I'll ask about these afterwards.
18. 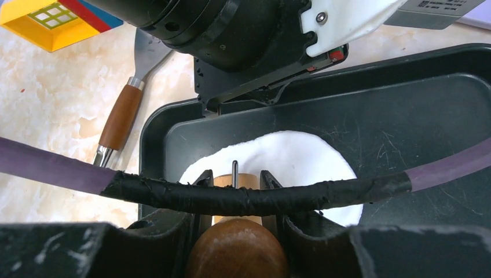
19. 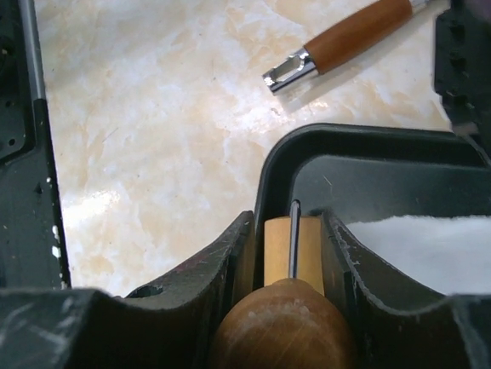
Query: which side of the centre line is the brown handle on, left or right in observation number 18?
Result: left
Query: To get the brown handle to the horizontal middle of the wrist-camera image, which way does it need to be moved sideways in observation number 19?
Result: left
